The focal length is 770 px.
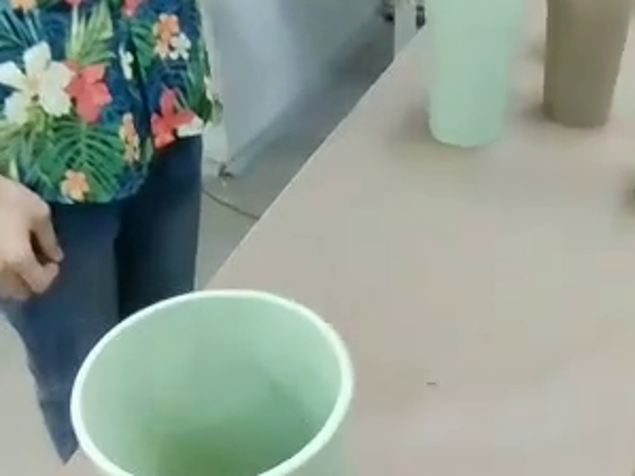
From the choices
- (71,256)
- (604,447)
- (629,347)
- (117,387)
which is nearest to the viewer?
(117,387)

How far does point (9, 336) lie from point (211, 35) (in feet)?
3.328

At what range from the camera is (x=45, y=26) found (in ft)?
2.110

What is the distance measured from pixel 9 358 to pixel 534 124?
1.483 meters

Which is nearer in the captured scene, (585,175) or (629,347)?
(629,347)

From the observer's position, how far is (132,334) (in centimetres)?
25.5

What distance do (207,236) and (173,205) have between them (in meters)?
1.200

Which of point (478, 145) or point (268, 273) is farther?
point (478, 145)

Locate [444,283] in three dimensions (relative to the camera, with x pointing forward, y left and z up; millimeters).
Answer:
(517, -86, -31)

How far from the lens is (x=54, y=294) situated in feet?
2.720

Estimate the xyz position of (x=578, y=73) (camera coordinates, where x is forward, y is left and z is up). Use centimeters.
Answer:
(66.7, -23.7, 15.3)

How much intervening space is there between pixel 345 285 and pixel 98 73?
325mm

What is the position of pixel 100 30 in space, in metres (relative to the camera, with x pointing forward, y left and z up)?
(0.665, 0.198, 0.187)

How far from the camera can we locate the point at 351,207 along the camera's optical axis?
59.8cm

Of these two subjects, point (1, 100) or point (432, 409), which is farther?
point (1, 100)

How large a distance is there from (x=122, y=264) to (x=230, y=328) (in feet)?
2.424

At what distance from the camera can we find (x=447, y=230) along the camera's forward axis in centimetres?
56.7

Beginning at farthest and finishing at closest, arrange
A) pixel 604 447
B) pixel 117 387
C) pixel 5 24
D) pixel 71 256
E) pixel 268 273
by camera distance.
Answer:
1. pixel 71 256
2. pixel 5 24
3. pixel 268 273
4. pixel 604 447
5. pixel 117 387

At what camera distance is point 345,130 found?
70.4 centimetres

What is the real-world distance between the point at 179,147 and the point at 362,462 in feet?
1.915

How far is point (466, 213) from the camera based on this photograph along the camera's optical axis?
0.587 meters

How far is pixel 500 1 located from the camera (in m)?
0.587

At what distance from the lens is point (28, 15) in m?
0.633
